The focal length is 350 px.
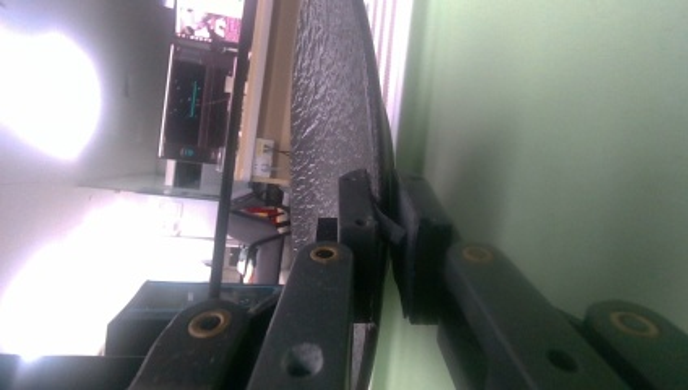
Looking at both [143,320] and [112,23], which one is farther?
[112,23]

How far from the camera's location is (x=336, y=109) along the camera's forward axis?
170 mm

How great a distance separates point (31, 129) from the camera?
3.504 metres

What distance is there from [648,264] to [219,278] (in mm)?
1233

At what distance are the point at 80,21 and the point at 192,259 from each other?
9.859ft

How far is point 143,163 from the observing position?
4396mm

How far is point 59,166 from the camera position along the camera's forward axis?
381.9 cm

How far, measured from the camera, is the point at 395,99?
29.5 centimetres

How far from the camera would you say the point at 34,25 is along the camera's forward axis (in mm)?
3518

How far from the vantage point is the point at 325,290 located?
63 millimetres

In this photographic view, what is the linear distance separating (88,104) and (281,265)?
2.988 meters

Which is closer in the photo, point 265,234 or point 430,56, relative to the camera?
point 430,56

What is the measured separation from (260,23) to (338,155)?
1716 millimetres

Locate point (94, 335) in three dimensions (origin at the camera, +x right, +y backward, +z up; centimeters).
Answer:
(-262.2, -368.2, -147.9)

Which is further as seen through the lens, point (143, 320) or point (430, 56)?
point (143, 320)

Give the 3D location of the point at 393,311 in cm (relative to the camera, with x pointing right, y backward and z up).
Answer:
(3.5, -24.6, -8.1)

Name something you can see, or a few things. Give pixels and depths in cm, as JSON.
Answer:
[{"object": "plate", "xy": [328, 122], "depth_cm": 17.9}, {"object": "green tray", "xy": [552, 122], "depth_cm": 14.5}]

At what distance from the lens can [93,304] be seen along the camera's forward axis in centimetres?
377.4
